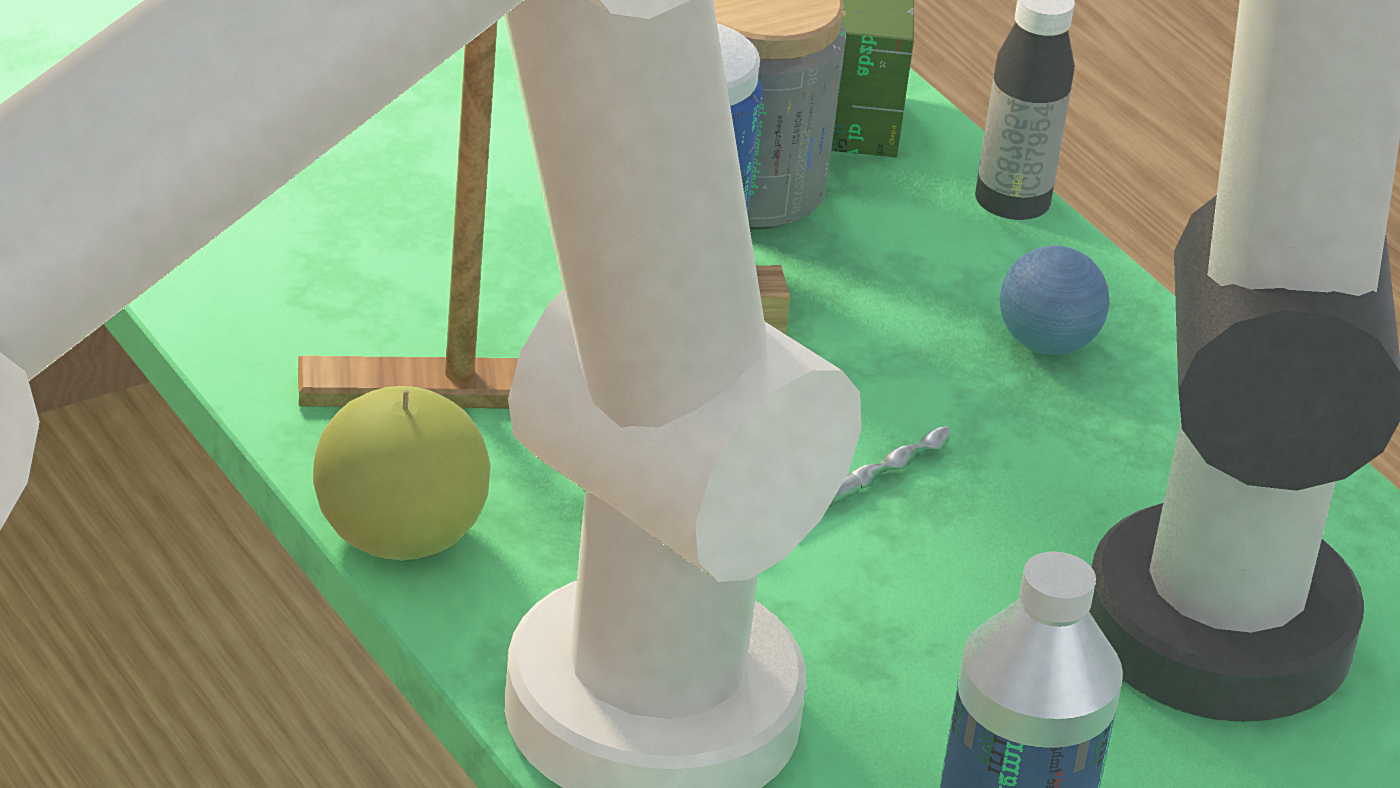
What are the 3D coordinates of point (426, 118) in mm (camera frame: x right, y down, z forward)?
(-151, -152, 2080)

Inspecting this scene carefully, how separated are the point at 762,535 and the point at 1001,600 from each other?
242mm

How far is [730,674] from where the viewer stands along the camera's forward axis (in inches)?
65.30

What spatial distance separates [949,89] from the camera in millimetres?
3504

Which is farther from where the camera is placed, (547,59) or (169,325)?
(169,325)

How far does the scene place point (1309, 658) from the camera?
1726mm

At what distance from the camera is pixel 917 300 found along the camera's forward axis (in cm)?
198.3

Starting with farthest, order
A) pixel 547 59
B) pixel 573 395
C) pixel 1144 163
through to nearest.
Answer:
pixel 1144 163
pixel 573 395
pixel 547 59

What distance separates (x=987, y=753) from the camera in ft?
5.183

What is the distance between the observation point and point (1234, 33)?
11.912 feet

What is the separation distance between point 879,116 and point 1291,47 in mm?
542

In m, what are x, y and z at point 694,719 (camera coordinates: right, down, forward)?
(-0.002, 0.143, 1.655)

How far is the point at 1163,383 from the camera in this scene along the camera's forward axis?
194.4cm

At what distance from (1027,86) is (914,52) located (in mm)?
1558

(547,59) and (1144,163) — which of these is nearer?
(547,59)

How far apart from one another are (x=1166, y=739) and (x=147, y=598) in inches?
50.17

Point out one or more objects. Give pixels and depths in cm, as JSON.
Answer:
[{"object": "bottle", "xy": [1027, 112], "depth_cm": 201.0}]

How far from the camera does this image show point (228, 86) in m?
1.238
